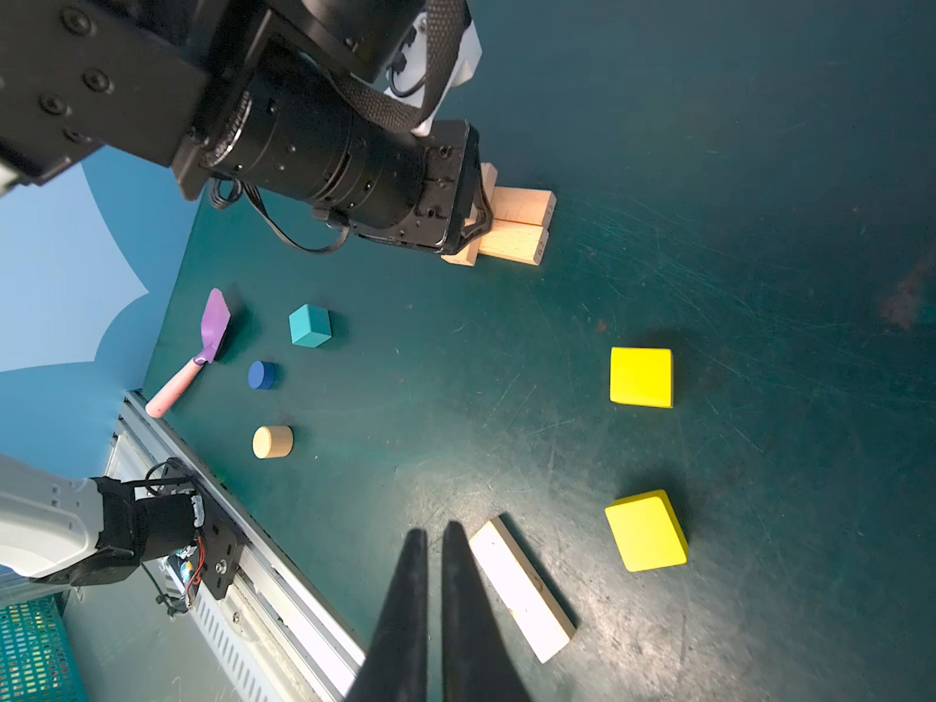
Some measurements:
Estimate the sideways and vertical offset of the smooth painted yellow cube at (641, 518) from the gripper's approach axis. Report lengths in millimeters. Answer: right by 117 and down by 93
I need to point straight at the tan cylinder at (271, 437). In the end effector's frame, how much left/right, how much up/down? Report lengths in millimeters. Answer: left by 151 and down by 189
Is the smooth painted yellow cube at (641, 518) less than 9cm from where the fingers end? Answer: no
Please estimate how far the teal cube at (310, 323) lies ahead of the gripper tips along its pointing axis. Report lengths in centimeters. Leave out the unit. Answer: 29.5
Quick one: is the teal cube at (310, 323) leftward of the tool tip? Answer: yes
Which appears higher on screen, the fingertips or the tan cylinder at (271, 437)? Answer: the tan cylinder at (271, 437)
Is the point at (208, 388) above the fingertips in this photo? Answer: yes
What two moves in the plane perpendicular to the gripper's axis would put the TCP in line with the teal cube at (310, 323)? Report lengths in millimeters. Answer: left by 110 and down by 91
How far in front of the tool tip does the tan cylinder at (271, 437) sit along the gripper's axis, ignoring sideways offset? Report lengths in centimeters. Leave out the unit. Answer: 24.9
